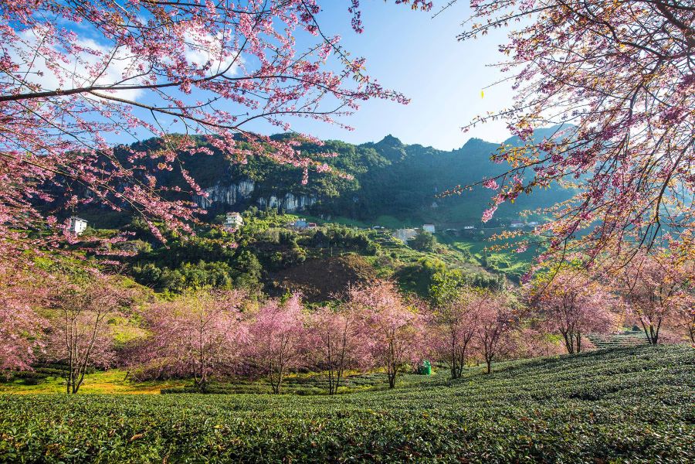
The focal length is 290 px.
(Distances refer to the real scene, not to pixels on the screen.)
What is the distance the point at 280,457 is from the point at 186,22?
6515 millimetres

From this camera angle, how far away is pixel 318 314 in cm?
2530

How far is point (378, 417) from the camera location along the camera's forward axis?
6207 millimetres

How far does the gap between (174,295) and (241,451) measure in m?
37.7

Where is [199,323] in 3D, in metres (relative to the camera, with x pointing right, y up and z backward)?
(-9.87, -6.10, -19.53)

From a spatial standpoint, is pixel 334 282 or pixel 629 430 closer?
pixel 629 430

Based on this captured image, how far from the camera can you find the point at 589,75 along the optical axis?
4.27 meters

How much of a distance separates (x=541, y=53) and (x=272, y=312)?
20904mm

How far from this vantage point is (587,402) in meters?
8.01

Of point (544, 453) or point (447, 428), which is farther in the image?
point (447, 428)

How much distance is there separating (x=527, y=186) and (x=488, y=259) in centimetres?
8315

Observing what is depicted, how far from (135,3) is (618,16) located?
6.16 m

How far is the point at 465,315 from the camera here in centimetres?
2027

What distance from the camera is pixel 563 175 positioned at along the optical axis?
351 centimetres

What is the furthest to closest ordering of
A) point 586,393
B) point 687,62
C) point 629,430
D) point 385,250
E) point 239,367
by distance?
point 385,250, point 239,367, point 586,393, point 629,430, point 687,62

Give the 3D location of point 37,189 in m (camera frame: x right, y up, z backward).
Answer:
(-7.76, 1.07, -7.32)

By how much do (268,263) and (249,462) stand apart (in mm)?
63152

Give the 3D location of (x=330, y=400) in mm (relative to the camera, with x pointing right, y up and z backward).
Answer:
(-739, -7515, -13039)

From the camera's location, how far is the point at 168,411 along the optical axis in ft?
25.8

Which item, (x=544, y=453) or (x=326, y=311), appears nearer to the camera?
(x=544, y=453)

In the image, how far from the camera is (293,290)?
54.8 metres

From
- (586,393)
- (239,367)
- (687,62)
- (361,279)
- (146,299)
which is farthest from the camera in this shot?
(361,279)

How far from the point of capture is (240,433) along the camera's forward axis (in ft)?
16.5
